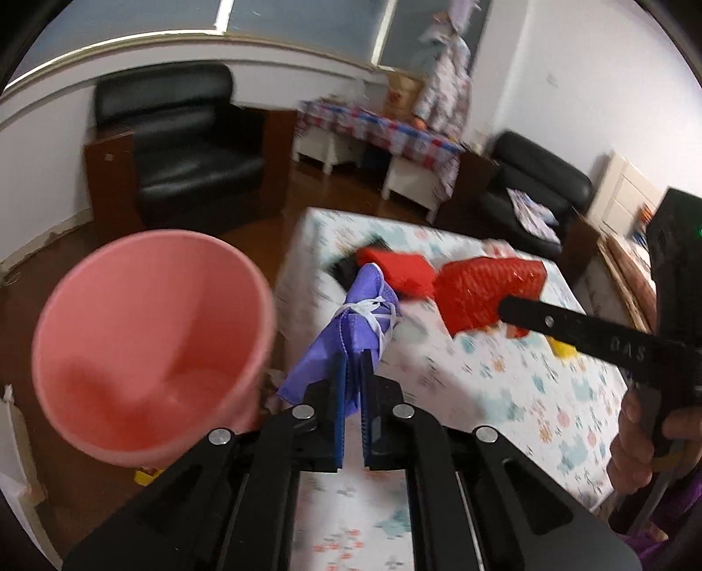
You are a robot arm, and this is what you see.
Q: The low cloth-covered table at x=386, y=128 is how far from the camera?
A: about 1452 millimeters
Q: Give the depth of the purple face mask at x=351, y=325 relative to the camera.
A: about 139 millimeters
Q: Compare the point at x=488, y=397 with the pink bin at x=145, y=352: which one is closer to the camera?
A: the point at x=488, y=397
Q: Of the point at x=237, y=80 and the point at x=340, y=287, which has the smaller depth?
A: the point at x=340, y=287
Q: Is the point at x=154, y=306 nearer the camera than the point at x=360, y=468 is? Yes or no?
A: no
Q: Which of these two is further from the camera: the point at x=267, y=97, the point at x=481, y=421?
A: the point at x=267, y=97
